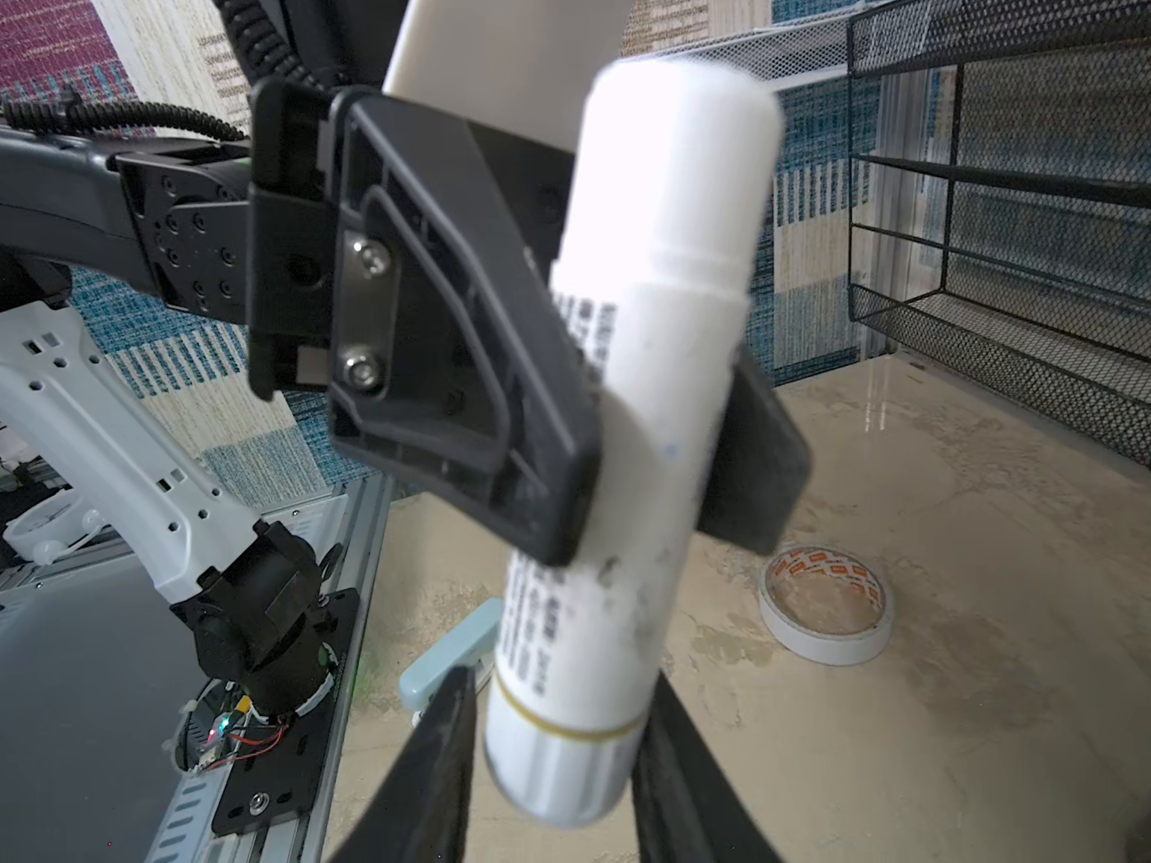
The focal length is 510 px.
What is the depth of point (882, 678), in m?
0.343
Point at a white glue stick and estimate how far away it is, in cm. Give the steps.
Location: (653, 267)
Endpoints: (546, 821), (694, 62)
Span in pixels = sqrt((694 - 546)^2 + (821 - 62)^2) = 773 px
Real span ≈ 8.7 cm
Distance = focal length * real span / span in pixels = 510 * 8.7 / 773 = 5.7 cm
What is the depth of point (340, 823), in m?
0.342
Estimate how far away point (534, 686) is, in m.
0.066
